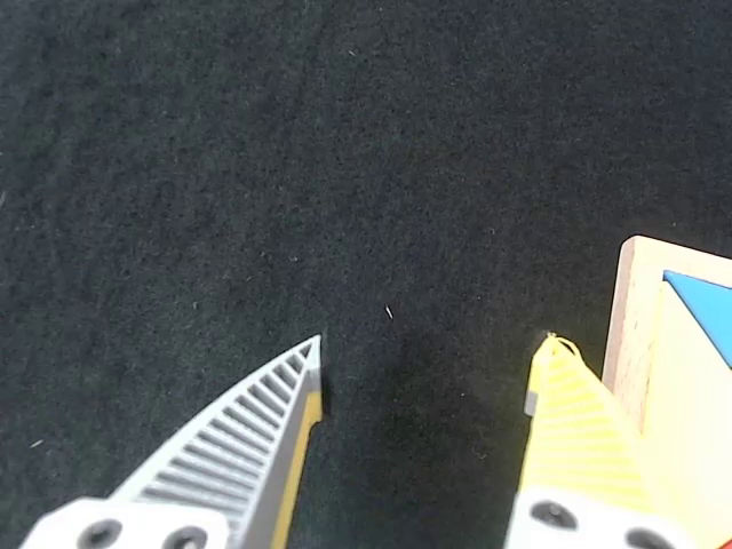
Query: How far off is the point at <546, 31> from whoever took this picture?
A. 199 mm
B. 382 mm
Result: A
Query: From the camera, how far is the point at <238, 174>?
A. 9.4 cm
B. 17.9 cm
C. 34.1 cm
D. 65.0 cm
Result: B
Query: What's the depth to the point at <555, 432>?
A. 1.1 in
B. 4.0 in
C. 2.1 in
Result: B
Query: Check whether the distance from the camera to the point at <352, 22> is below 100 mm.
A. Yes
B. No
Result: B
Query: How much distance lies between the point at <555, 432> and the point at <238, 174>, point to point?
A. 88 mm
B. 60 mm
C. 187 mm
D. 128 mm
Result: D
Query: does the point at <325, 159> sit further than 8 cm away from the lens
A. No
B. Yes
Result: B
